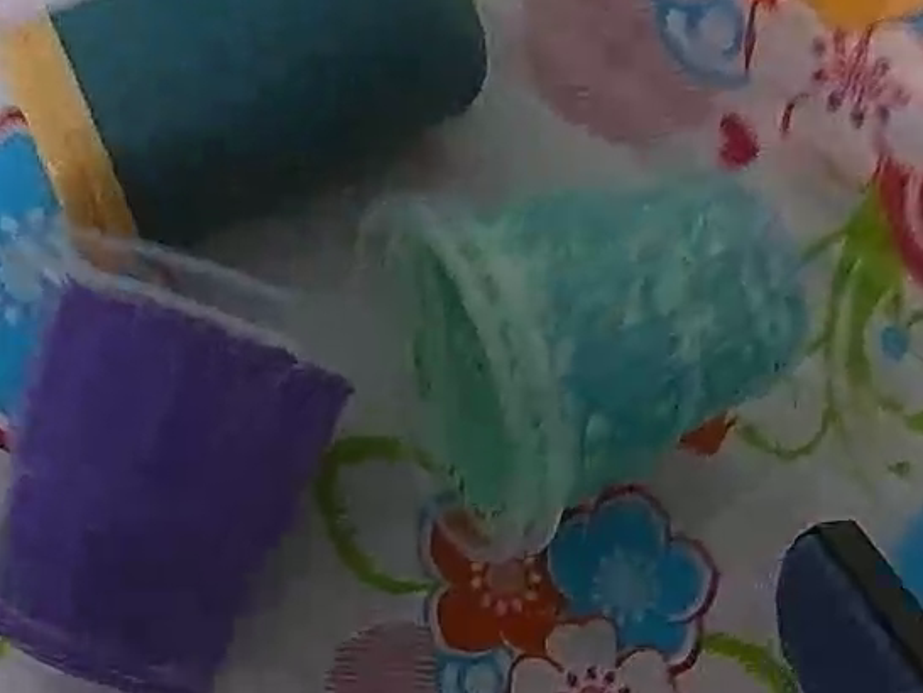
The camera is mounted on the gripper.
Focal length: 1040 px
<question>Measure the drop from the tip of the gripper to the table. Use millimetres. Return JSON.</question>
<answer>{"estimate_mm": 110}</answer>
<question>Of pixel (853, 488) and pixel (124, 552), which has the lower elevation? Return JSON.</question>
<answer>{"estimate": "pixel (853, 488)"}</answer>
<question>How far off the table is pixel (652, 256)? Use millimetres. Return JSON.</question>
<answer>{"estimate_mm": 60}</answer>
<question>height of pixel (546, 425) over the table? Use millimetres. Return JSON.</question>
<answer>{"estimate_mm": 67}</answer>
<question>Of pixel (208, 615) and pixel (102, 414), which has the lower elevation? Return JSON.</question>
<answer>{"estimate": "pixel (208, 615)"}</answer>
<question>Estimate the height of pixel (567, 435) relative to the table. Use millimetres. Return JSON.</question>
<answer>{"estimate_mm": 60}</answer>
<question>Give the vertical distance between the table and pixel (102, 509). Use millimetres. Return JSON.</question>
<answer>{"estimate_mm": 57}</answer>
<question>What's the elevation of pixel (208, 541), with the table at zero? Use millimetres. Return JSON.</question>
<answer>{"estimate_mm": 50}</answer>
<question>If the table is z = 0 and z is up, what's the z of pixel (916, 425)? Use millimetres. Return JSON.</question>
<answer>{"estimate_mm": 0}</answer>
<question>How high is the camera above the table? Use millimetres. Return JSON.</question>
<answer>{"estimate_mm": 243}</answer>
